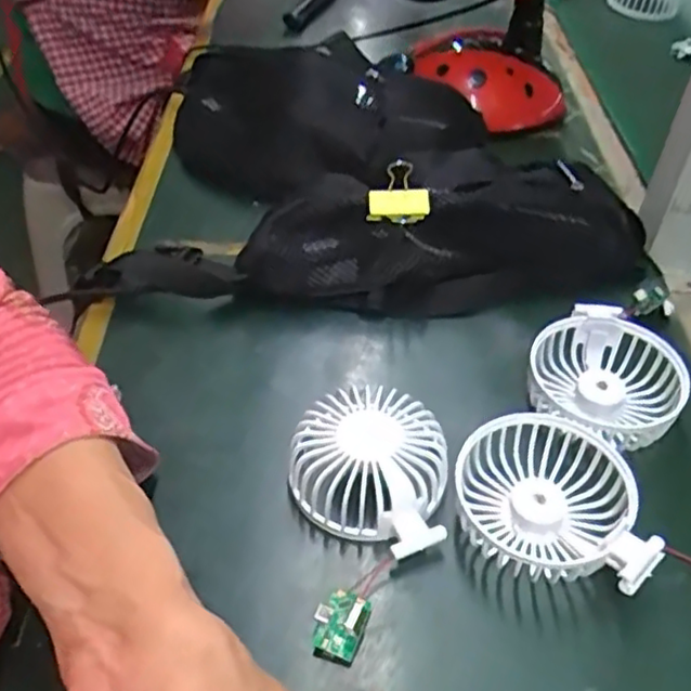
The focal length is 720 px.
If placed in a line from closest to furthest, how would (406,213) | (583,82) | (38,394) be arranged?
(38,394) < (406,213) < (583,82)

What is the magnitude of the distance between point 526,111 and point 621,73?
1.399ft

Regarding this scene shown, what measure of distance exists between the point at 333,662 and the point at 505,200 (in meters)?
0.326

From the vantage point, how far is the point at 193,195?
654 millimetres

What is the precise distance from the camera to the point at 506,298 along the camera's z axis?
490 millimetres

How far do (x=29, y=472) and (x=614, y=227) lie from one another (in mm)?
396

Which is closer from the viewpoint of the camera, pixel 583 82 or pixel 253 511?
pixel 253 511

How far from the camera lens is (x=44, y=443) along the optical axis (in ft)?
1.033

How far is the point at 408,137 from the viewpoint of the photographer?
567mm

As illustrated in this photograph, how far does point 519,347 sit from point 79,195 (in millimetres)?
872

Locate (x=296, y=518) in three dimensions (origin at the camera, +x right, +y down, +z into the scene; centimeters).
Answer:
(-2.7, 9.5, 39.7)

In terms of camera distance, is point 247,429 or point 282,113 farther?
point 282,113

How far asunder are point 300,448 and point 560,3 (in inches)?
35.08

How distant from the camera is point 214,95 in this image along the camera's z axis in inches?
26.08

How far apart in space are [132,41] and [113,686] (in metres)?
0.878

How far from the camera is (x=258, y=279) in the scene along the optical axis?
0.509 meters

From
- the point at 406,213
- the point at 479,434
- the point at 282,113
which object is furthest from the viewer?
the point at 282,113

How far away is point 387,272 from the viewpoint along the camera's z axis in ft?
1.666

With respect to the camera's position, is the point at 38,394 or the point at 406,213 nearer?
the point at 38,394

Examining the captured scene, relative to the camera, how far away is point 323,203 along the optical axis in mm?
504

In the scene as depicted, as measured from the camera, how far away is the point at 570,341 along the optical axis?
460mm

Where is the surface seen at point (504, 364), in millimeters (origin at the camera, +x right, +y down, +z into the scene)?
(105, 13, 478)

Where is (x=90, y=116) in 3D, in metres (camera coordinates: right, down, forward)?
(-0.343, -0.308, 0.969)
